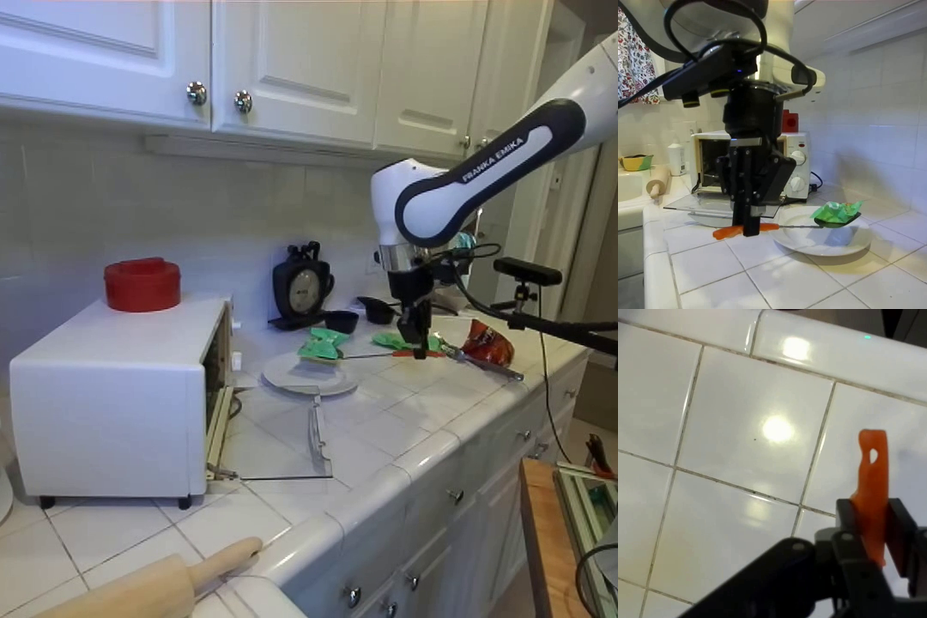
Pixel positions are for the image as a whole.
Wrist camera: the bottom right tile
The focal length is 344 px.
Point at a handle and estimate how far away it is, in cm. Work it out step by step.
Position in the image: (874, 473)
Edge pixels: (851, 497), (888, 498)
Apparent span = √((888 - 851)² + (498 - 497)²) = 37 px
Real span ≈ 1.7 cm
Distance from the camera = focal length · real span / apparent span = 344 · 1.7 / 37 = 15.8 cm
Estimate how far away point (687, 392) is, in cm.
28.5
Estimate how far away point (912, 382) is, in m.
0.263
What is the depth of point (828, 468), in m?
0.276
